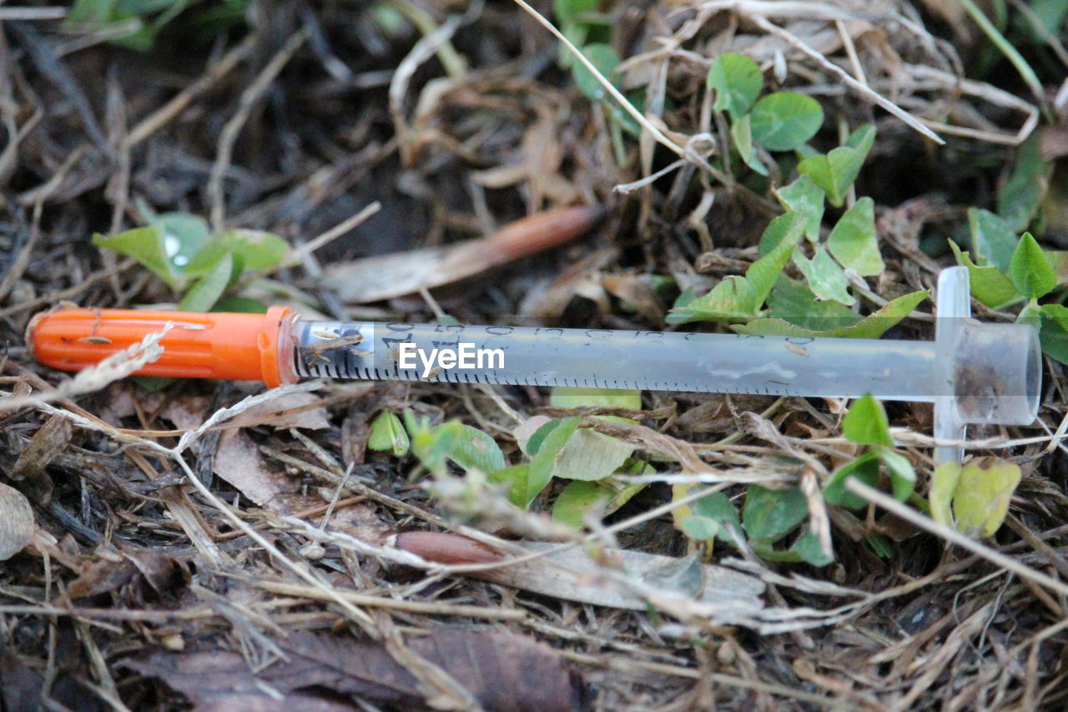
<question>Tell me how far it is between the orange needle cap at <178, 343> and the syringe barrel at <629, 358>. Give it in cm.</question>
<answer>5.0</answer>
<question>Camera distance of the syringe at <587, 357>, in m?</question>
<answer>0.119</answer>
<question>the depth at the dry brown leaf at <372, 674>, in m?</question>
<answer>0.101</answer>
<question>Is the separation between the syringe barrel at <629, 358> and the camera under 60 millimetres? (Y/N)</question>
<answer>N</answer>
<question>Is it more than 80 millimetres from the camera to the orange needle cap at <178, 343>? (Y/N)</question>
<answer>Y</answer>
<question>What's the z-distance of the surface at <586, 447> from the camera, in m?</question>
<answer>0.115</answer>
